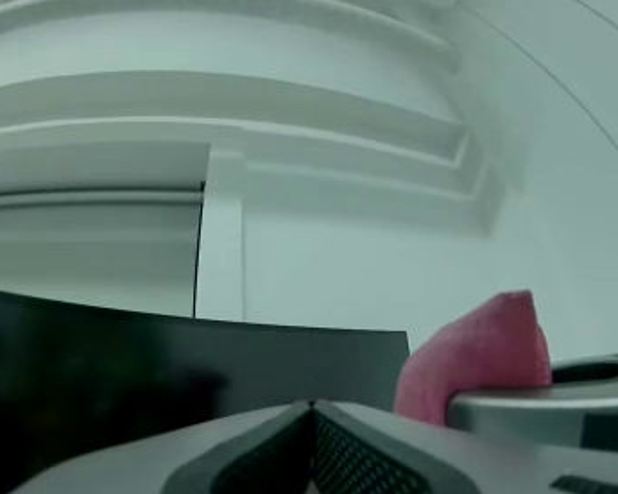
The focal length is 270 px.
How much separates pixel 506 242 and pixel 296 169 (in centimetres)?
76.9

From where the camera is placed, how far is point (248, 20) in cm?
94.6

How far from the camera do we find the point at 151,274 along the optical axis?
0.68 meters

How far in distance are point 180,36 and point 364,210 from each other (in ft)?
2.91

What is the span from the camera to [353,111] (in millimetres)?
877

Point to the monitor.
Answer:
(54, 382)

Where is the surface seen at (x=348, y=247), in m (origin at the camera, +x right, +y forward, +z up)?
(0.100, 0.685, -0.002)

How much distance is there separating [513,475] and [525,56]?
131.9cm

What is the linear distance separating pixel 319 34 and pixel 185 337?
127.1 centimetres

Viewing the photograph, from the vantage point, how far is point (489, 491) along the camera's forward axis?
0.127 feet

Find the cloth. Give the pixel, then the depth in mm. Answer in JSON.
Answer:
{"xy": [475, 355], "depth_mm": 102}

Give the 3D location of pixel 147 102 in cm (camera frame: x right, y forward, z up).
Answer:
(-50.0, 72.9, 46.0)

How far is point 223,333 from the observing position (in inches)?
8.86

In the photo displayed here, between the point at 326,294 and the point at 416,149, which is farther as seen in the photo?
the point at 416,149

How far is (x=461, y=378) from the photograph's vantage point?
0.10 metres

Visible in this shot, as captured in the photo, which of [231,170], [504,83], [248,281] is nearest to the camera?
[248,281]

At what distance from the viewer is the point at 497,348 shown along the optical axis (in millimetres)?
97

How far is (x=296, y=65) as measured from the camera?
0.83 metres

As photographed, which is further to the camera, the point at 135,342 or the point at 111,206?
the point at 111,206
